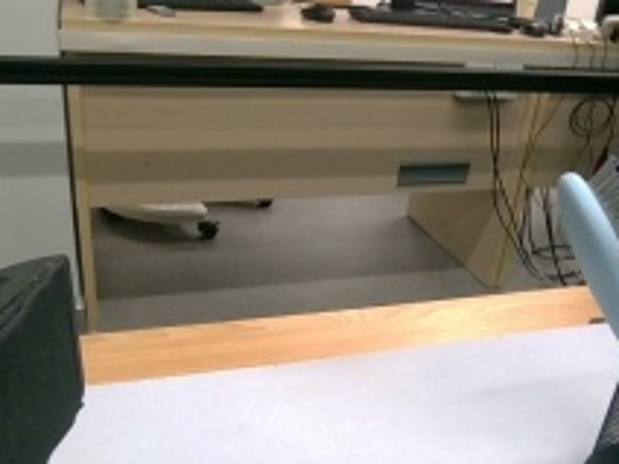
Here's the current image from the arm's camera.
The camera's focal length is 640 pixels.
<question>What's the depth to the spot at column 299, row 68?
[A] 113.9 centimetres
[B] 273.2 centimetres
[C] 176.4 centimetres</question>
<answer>[A]</answer>
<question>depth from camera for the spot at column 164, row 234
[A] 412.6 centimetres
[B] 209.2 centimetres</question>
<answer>[B]</answer>
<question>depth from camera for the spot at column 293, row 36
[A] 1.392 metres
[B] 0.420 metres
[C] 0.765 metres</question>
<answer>[A]</answer>
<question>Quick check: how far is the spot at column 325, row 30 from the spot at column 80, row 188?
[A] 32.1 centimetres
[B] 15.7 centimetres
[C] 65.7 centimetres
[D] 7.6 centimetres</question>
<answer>[C]</answer>
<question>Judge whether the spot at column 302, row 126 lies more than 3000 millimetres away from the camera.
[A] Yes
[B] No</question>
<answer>[B]</answer>
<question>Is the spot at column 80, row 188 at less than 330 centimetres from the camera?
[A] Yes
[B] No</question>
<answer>[A]</answer>
